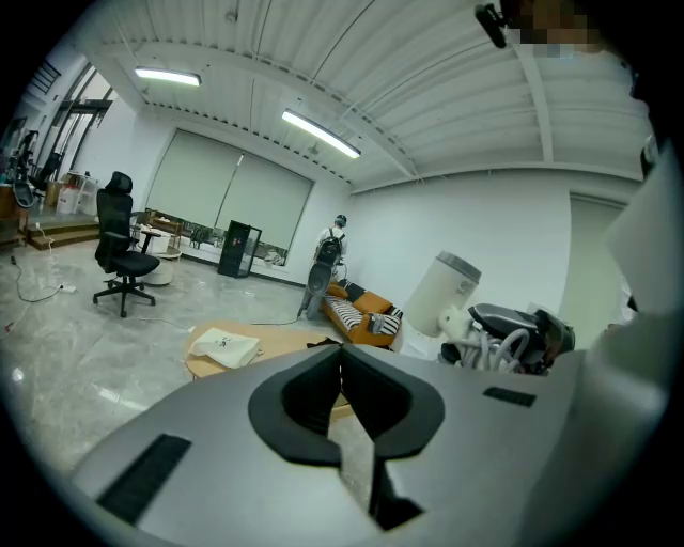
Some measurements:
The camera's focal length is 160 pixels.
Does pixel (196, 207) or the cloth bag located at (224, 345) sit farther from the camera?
pixel (196, 207)

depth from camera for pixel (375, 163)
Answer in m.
2.681 m

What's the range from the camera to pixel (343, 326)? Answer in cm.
197.2 cm

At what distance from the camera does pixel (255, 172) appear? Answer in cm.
301.3 cm

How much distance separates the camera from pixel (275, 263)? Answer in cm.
355.0 cm

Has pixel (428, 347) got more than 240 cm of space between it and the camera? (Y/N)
N

